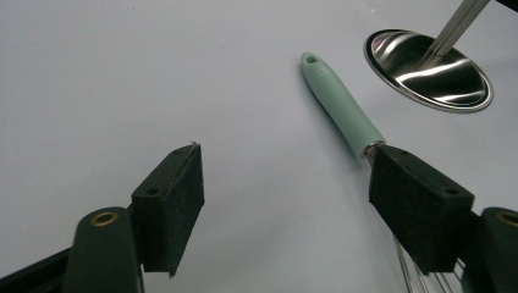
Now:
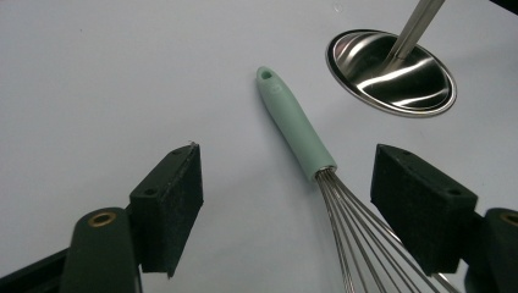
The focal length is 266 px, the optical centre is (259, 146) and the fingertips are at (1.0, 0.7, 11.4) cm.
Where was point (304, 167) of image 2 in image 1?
[351, 143]
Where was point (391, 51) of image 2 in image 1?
[430, 48]
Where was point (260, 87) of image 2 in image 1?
[305, 70]
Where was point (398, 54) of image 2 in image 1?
[437, 51]
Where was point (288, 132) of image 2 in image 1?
[335, 110]
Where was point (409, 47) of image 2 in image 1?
[448, 45]
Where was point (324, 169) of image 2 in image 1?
[373, 144]
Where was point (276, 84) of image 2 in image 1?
[323, 67]
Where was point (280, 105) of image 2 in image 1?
[327, 86]
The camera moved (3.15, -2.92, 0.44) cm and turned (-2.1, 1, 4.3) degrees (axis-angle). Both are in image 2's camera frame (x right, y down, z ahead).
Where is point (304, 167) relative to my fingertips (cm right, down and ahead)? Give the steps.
Match in image 1: (351, 143)
Lens distortion: small
With the camera's turn undone = (351, 143) rotated by (2.1, -1, -4.3) degrees = (345, 127)
Parallax in x = 345 − 304 = 41 px
Pixels from centre = 345 − 259 = 86 px
Depth = (focal length × move right − pixels from centre × move ahead) / parallax = (266 × 3.15 − 86 × 0.44) / 41 = (837.9 − 37.84) / 41 = 800.06 / 41 = 19.5 cm
Right of the camera = (x − centre x) × depth / focal length = (304 − 259) × 19.5 / 266 = 3.3 cm
Down from the camera = (y − centre y) × depth / focal length = (167 − 146) × 19.5 / 266 = 1.5 cm
From the fingertips = (right, down, depth) − fingertips = (3.3, 1.5, 19.5) − (1.0, 0.7, 11.4) = (2.3, 0.8, 8.1) cm
If I closed now, would that point be between the fingertips? no
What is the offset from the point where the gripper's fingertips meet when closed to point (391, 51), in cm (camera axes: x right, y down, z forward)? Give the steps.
Match in image 1: (430, 48)
Lens distortion: small
With the camera's turn undone = (430, 48) rotated by (2.1, -1, -4.3) degrees = (418, 25)
Parallax in x = 418 − 391 = 27 px
Pixels from centre = 418 − 259 = 159 px
Depth = (focal length × move right − pixels from centre × move ahead) / parallax = (266 × 3.15 − 159 × 0.44) / 27 = (837.9 − 69.96) / 27 = 767.94 / 27 = 28.4 cm
Right of the camera = (x − centre x) × depth / focal length = (391 − 259) × 28.4 / 266 = 14.1 cm
Down from the camera = (y − centre y) × depth / focal length = (51 − 146) × 28.4 / 266 = -10.1 cm
From the fingertips = (right, down, depth) − fingertips = (14.1, -10.1, 28.4) − (1.0, 0.7, 11.4) = (13.1, -10.8, 17.0) cm
If I closed now, would that point be between the fingertips? no
